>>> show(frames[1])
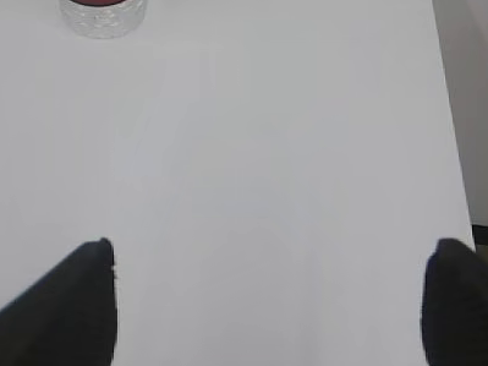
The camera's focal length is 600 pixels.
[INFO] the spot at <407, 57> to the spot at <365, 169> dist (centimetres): 12.9
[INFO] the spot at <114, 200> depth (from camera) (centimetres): 39.3
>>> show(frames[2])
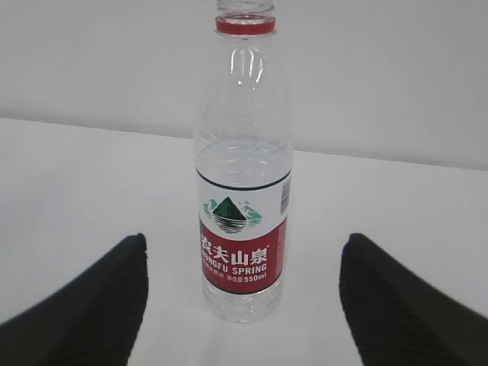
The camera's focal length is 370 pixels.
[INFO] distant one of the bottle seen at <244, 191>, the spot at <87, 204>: spot at <87, 204>
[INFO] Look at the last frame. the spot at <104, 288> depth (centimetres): 8.5
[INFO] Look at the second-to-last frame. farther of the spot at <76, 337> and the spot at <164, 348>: spot at <164, 348>
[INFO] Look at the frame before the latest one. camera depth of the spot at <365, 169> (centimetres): 42.5
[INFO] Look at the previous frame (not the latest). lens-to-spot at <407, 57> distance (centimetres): 49.4
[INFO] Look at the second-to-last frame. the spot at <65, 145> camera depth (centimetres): 41.3
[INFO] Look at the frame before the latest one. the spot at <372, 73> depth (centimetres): 47.9
